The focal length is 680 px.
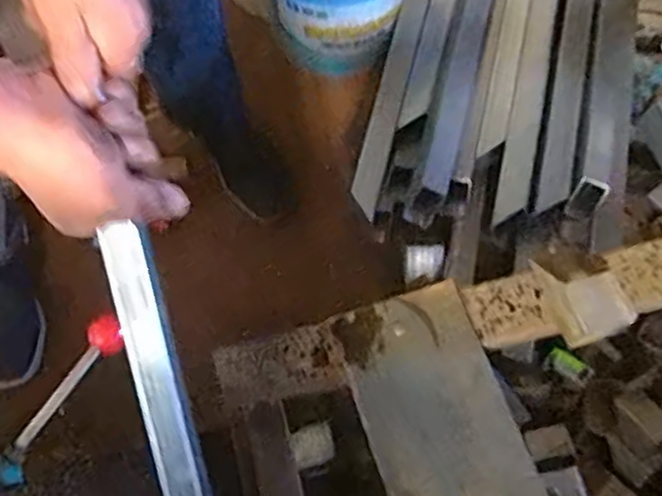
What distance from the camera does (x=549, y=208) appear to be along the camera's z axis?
37.18 inches

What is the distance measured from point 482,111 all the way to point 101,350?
68.1cm

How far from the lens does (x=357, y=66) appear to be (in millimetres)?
1128

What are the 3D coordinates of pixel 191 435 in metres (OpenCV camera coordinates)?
(-0.098, 0.130, 0.471)

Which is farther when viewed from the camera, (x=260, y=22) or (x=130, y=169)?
(x=260, y=22)

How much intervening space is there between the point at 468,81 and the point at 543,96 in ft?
0.365

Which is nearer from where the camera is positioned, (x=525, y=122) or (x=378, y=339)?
(x=378, y=339)

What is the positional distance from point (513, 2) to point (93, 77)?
0.828 meters

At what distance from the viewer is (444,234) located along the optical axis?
3.282 feet

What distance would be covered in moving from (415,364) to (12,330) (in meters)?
0.640

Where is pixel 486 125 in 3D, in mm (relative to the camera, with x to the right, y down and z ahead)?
(225, -182, 1008)

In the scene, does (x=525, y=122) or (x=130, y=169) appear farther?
(x=525, y=122)

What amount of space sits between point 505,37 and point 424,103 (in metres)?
0.165

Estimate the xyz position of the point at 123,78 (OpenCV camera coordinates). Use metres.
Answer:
(-0.142, -0.116, 0.449)

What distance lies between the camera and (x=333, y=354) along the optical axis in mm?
537

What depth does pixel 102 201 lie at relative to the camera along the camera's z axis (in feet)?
1.383

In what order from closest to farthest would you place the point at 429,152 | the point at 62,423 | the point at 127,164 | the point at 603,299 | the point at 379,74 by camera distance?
the point at 127,164, the point at 603,299, the point at 62,423, the point at 429,152, the point at 379,74

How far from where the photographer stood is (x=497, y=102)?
101.6cm

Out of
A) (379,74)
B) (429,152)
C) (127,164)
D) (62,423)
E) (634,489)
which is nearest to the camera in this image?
(127,164)

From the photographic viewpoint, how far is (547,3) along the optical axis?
3.493 ft

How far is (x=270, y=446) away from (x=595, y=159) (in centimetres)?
65.2

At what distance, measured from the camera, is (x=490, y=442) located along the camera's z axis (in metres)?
0.512

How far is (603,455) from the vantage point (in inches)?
35.71
